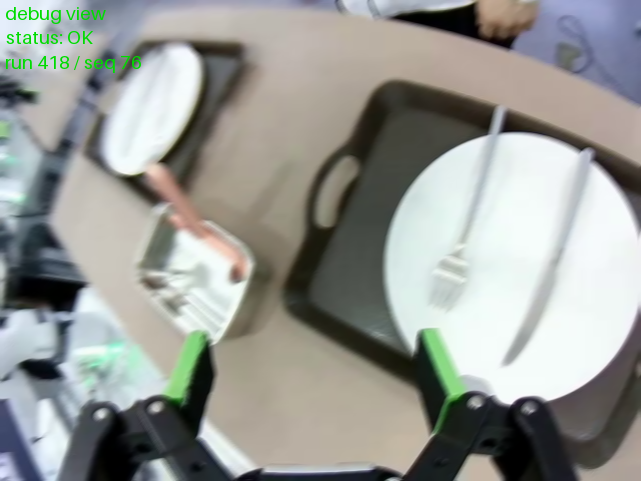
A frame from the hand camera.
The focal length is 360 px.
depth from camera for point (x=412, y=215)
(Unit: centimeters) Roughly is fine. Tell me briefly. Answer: From where the picture was taken, point (x=412, y=215) is about 35 centimeters away.
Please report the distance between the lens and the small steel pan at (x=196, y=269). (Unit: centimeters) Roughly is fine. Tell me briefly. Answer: Measured from the camera, the small steel pan at (x=196, y=269) is 49 centimeters away.
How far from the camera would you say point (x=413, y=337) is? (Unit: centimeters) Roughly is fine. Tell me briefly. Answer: The camera sees point (x=413, y=337) at a depth of 33 centimeters.
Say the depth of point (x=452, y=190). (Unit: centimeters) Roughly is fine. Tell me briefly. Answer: The distance from the camera to point (x=452, y=190) is 34 centimeters.
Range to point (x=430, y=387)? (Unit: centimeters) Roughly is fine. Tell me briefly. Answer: The z-distance from the camera to point (x=430, y=387) is 11 centimeters.
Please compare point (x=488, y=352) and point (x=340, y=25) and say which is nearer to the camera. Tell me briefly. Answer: Looking at point (x=488, y=352) and point (x=340, y=25), what sits nearer the lens is point (x=488, y=352).
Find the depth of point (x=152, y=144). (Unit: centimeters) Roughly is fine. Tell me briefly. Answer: From where the picture was taken, point (x=152, y=144) is about 57 centimeters away.
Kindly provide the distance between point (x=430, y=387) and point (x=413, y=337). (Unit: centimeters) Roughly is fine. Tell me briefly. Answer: Going straight from point (x=430, y=387) to point (x=413, y=337) covers 22 centimeters.
